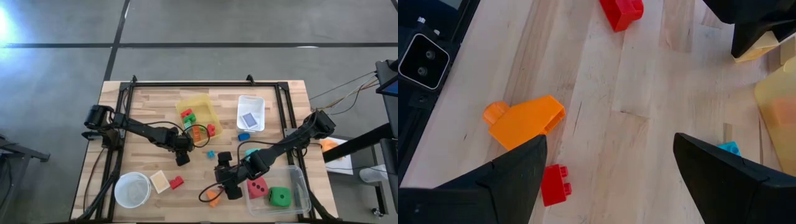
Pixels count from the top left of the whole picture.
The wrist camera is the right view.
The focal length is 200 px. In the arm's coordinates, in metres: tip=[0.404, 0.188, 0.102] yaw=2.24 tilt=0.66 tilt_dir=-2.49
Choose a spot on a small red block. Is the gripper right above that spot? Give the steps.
Small red block: at (553, 185)
Where the gripper would land: (605, 159)
Gap right in the picture: about -0.047 m
Gap up in the picture: about -0.024 m
Picture right, in the arm's axes = (cos(yaw), sin(yaw)) = (cos(2.24), sin(2.24)) = (-0.620, 0.784)
Picture up, in the arm's axes = (-sin(yaw), cos(yaw)) = (-0.784, -0.620)
Move = gap right * picture right + gap up * picture up = -0.047 * (-0.620, 0.784) + (-0.024) * (-0.784, -0.620) = (0.048, -0.022) m
Target = tip + move = (0.404, 0.188) + (0.048, -0.022) = (0.452, 0.166) m
Length of the move = sqrt(0.048^2 + (-0.022)^2) = 0.053 m
Lined up (within 0.02 m)? 0.053 >= 0.02, so no
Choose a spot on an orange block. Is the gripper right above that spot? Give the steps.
Orange block: at (525, 121)
Where the gripper would land: (605, 159)
Gap right in the picture: about -0.075 m
Gap up in the picture: about 0.031 m
Picture right, in the arm's axes = (cos(yaw), sin(yaw)) = (cos(2.24), sin(2.24)) = (-0.620, 0.784)
Picture up, in the arm's axes = (-sin(yaw), cos(yaw)) = (-0.784, -0.620)
Move = gap right * picture right + gap up * picture up = -0.075 * (-0.620, 0.784) + 0.031 * (-0.784, -0.620) = (0.022, -0.078) m
Target = tip + move = (0.404, 0.188) + (0.022, -0.078) = (0.426, 0.110) m
Length of the move = sqrt(0.022^2 + (-0.078)^2) = 0.081 m
Lined up (within 0.02 m)? 0.081 >= 0.02, so no
